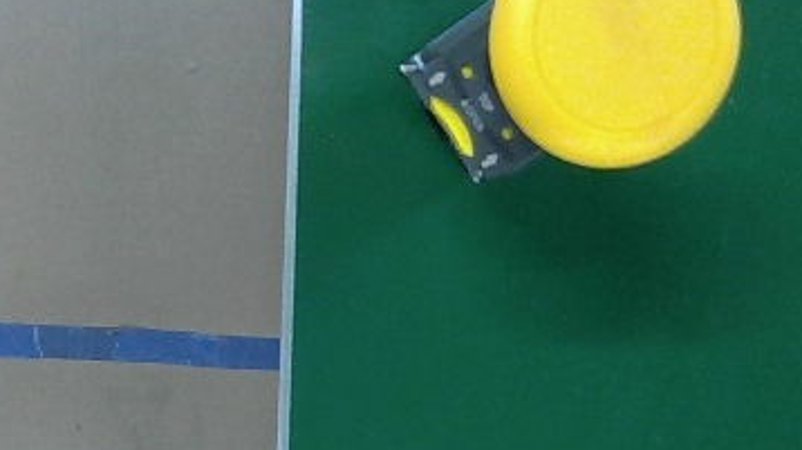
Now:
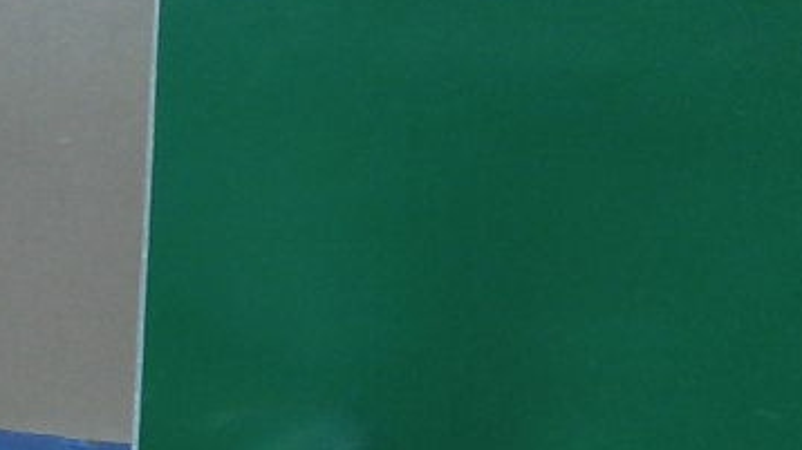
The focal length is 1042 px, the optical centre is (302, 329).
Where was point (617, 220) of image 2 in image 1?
hidden
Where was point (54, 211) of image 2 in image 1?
[184, 129]
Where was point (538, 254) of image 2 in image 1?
hidden
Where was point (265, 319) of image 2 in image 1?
[397, 184]
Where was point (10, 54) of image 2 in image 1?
out of view
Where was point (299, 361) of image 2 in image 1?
[427, 221]
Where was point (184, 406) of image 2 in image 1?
[330, 263]
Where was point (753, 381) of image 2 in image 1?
out of view
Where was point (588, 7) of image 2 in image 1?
out of view
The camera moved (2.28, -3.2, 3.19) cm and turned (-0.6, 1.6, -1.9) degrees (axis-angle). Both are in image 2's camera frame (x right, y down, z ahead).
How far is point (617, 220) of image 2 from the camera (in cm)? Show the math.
Same point in image 1: hidden, so can't triangulate
Depth by eye ≈ 20.1 cm
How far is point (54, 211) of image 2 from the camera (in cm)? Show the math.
Same point in image 1: (184, 129)
Lens distortion: small
With the camera's turn undone = (184, 129) rotated by (0.6, -1.6, 1.9) degrees = (161, 113)
Disparity in x = 161 - 54 = 107 px
Pixels from centre = 161 - 302 = -141 px
Depth = (focal length * move right - pixels from centre * move ahead) / disparity = (1042 * 2.28 - (-141) * 3.19) / 107 = (2375.76 - (-449.79)) / 107 = 2825.55 / 107 = 26.4 cm
